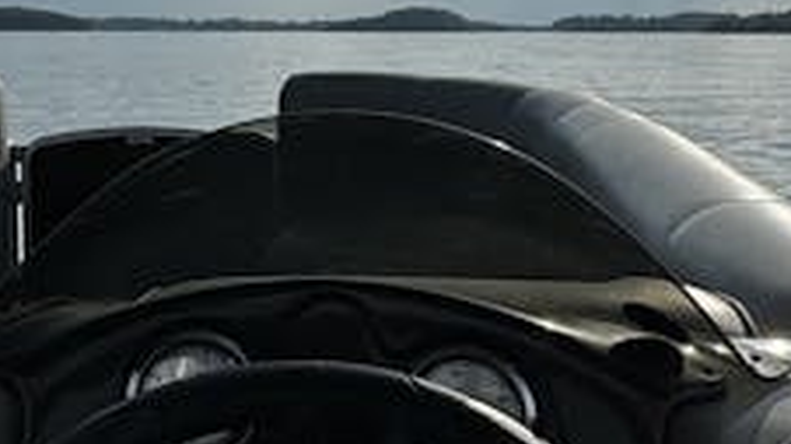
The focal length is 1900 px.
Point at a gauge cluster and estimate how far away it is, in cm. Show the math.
Position in the image: (348, 333)
Edges: (33, 396), (670, 396)
Size in the image = 670 − 33 = 637 px
True size ≈ 36.4 cm
Distance from the camera = focal length × true size ÷ size in the image = 1900 × 36.4 ÷ 637 = 108.6 cm
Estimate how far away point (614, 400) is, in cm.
108.8
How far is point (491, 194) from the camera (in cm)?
134.3
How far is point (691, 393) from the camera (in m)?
1.093
